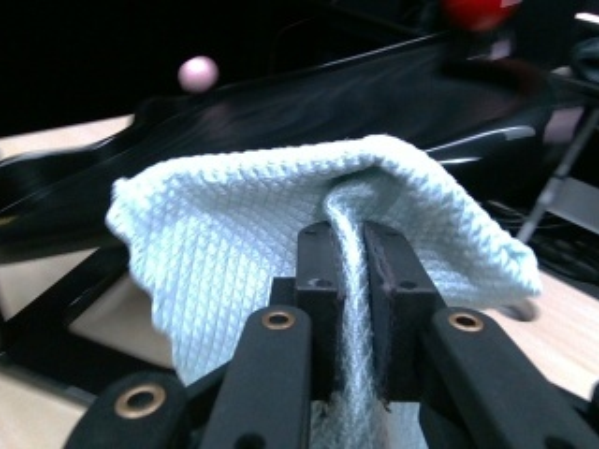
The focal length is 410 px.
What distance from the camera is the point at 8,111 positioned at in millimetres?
942

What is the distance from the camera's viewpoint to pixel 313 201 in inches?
4.37

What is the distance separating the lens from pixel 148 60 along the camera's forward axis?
1.15m

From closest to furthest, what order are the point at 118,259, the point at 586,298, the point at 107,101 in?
the point at 118,259, the point at 586,298, the point at 107,101

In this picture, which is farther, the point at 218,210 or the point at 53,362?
the point at 53,362

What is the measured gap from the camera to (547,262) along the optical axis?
1.77 meters

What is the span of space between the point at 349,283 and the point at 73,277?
292 mm

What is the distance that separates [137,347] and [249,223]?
21.9 cm

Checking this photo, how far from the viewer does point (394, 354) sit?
0.248 ft

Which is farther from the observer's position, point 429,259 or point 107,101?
point 107,101

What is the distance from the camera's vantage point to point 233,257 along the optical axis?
0.372ft

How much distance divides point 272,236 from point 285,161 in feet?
0.08

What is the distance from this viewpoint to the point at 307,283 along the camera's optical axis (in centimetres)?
7.7

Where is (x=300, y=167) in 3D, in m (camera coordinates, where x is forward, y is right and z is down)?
(0.100, 0.000, -0.014)

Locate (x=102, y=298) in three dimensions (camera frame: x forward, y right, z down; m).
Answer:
(0.317, -0.153, 0.057)

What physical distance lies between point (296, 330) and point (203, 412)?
0.064 feet

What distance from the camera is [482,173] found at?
0.392 ft

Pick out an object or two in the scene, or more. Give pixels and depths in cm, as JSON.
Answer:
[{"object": "pale cloth", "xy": [285, 232], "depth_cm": 11.4}]
